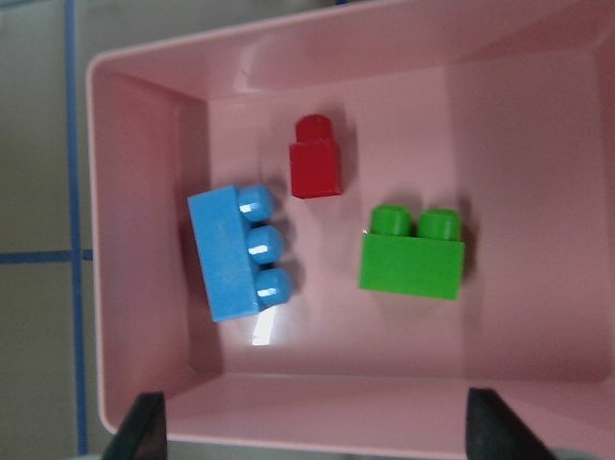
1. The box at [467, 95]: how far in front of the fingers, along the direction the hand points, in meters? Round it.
The box at [467, 95]: 0.20m.
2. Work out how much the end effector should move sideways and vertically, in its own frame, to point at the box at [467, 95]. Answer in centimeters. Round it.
It's 12cm to the right and 13cm up.
